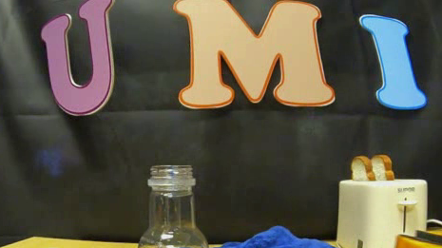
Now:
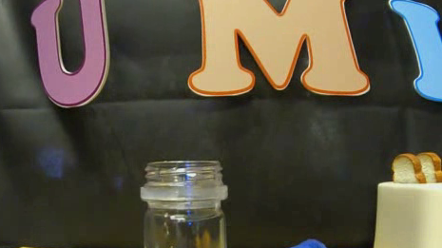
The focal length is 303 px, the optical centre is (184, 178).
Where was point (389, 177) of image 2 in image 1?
[349, 175]
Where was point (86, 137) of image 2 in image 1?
[92, 141]
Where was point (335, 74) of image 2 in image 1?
[303, 88]
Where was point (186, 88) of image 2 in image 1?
[177, 102]
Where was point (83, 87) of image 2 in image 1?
[91, 99]
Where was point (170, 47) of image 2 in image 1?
[165, 64]
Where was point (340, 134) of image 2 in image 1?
[308, 138]
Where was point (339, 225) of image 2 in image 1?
[312, 217]
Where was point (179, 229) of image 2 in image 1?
[166, 202]
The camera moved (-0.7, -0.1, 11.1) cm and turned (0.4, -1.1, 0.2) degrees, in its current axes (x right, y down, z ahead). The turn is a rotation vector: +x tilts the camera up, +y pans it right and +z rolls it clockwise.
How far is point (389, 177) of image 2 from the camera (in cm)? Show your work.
Match in image 1: (349, 175)
Lens distortion: too large to triangulate
Estimated depth ≈ 48.4 cm
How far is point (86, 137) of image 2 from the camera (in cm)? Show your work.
Match in image 1: (92, 141)
Lens distortion: too large to triangulate
Estimated depth ≈ 54.6 cm
